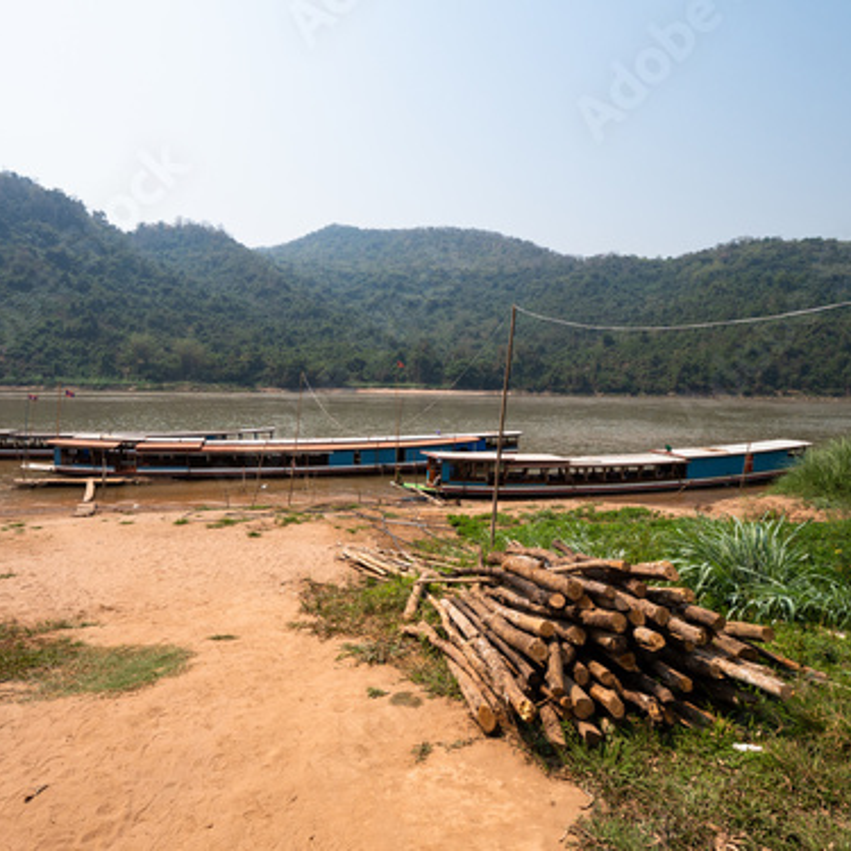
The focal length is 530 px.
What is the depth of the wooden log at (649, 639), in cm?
451.4
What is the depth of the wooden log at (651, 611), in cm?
460.2
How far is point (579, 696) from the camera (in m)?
4.57
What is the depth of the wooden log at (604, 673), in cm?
463.9
